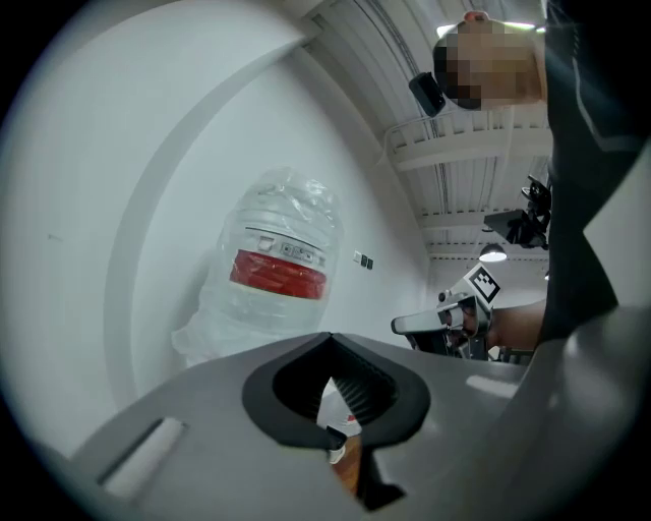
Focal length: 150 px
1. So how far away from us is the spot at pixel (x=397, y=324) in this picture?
The spot at pixel (x=397, y=324) sits about 20.4 centimeters away.
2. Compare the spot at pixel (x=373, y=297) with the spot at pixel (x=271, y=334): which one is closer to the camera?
That would be the spot at pixel (x=271, y=334).
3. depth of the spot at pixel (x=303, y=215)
Looks like 26.6 centimeters.
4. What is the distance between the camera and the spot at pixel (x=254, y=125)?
Roughly 55.3 centimeters.
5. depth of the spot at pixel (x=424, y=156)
The spot at pixel (x=424, y=156) sits about 150.6 centimeters away.
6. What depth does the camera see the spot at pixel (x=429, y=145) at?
Roughly 146.7 centimeters from the viewpoint.
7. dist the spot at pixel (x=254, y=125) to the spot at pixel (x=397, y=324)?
I get 93.1 centimeters.
